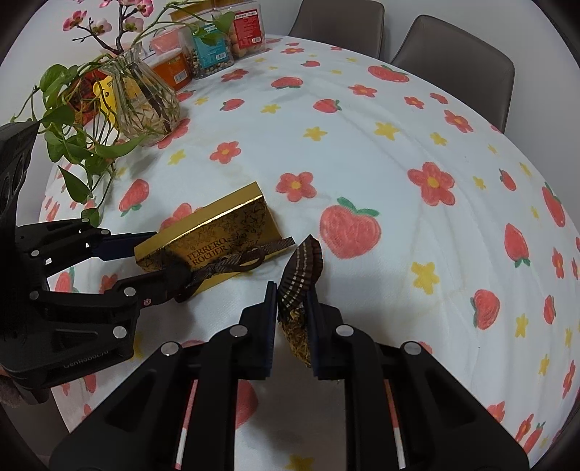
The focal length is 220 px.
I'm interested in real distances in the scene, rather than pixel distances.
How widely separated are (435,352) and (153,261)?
0.673 ft

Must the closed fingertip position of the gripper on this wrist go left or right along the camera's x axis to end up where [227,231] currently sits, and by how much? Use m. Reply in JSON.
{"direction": "left", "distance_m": 0.040}

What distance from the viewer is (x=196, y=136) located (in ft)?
0.809

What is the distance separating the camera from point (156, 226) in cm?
18.8

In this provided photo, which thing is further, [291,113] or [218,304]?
[291,113]

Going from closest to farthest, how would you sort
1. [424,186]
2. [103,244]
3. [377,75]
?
[103,244]
[424,186]
[377,75]

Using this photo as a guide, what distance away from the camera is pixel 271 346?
74 millimetres

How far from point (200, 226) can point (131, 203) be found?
6.15 inches

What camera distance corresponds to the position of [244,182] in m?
0.200

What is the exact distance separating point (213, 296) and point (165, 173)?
0.159 metres

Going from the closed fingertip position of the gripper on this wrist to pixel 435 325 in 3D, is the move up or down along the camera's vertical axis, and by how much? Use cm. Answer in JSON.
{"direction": "down", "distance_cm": 3.2}

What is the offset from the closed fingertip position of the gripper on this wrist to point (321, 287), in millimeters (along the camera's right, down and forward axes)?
(21, 2, 21)

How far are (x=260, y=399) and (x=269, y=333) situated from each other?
3.30 inches

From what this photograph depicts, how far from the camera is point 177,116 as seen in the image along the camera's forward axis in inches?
9.99

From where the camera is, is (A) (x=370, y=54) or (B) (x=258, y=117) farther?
(A) (x=370, y=54)

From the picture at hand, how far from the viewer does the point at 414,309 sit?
0.444 feet

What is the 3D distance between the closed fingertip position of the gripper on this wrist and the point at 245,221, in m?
0.052

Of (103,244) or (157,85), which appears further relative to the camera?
(157,85)

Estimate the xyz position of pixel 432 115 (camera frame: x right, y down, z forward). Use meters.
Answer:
(0.202, -0.166, 0.236)

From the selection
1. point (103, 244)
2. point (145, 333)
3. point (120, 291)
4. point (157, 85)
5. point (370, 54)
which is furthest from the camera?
point (370, 54)

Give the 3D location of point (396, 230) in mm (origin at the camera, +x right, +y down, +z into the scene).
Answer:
(85, -1, 164)

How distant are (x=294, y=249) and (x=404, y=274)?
0.086 m

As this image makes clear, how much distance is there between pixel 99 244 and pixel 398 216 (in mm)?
232

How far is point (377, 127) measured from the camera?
0.223 meters

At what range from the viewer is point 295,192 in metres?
0.189

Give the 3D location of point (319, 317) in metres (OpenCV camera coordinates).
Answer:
(0.012, 0.034, 0.084)

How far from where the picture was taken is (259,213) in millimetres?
133
